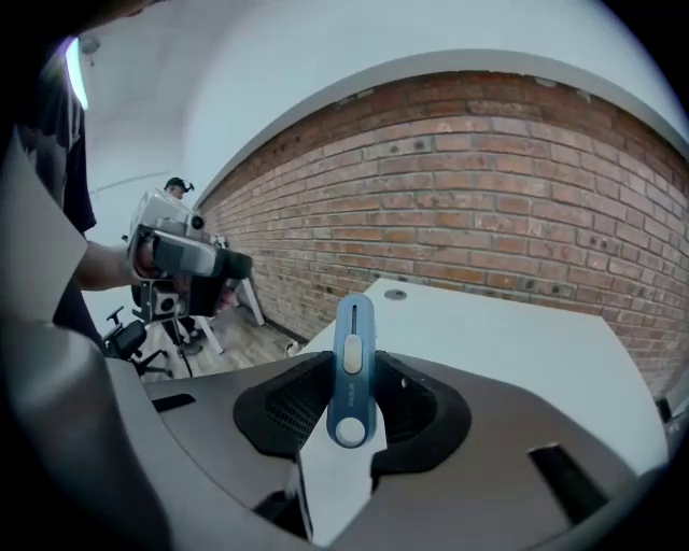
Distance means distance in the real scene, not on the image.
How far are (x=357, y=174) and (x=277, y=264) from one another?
78.5 cm

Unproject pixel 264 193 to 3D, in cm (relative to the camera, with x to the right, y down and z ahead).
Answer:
(-52.3, -50.6, 86.5)

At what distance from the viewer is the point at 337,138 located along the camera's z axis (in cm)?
51.7

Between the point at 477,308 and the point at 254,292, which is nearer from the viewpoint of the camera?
the point at 477,308

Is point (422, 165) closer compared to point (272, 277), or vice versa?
point (422, 165)

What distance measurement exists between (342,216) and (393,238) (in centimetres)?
22.9

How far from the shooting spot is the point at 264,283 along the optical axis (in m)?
1.274

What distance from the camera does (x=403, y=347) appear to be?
0.951ft

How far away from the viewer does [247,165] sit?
861 millimetres

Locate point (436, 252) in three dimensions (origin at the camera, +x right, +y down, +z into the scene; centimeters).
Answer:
(29.0, -7.9, 50.4)

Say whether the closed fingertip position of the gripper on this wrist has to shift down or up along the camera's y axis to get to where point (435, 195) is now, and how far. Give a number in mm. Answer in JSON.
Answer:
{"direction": "up", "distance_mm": 302}

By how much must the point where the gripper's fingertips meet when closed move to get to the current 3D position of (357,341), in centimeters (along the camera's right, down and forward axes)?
(1.3, -0.6, 0.4)

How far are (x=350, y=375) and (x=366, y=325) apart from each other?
0.120ft

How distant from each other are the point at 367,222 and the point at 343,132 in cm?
36.1

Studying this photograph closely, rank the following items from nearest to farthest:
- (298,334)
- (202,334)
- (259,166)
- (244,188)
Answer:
(259,166)
(244,188)
(298,334)
(202,334)

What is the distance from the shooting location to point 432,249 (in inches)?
19.99

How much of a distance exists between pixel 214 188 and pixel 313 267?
5.081ft

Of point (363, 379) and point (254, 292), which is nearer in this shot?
point (363, 379)

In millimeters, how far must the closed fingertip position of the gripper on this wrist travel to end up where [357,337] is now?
17

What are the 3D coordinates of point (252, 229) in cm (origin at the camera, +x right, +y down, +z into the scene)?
(-72.7, -34.5, 108.6)

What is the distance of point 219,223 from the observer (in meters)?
1.474

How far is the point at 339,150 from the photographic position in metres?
0.535

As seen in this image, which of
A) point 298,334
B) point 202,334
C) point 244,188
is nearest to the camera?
point 244,188

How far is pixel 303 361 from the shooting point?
0.306ft

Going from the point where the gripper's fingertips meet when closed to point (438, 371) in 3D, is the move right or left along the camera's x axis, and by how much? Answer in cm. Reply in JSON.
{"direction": "right", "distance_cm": 5.4}

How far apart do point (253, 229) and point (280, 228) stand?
0.360 metres

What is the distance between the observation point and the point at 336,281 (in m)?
0.803
